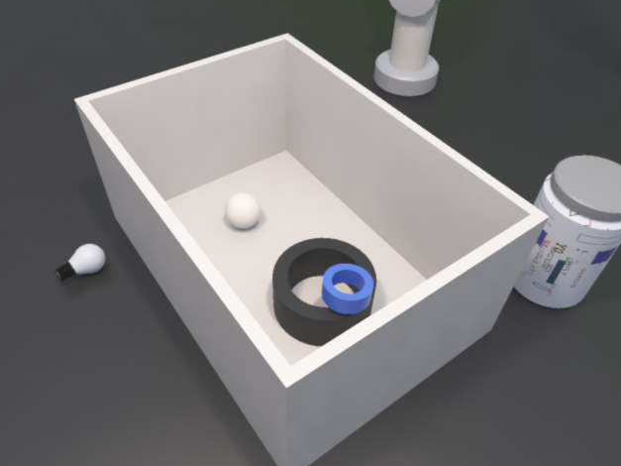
Q1. distance camera the ball near (243, 210)
A1. about 60.8cm

Q2. From where this photo was taken, how far away is the bulb near (82, 262)?
A2. about 56.5cm

Q3. Who's closer to the camera, the point at (221, 101) or the point at (418, 442)?
A3. the point at (418, 442)

Q4. Estimate the camera's range to the point at (185, 104).
A4. about 59.5cm

Q5. Depth to the point at (185, 142), please.
A5. about 62.8cm

Q6. Checking: how far is the point at (389, 294) from my camera right now?
A6. about 57.6cm

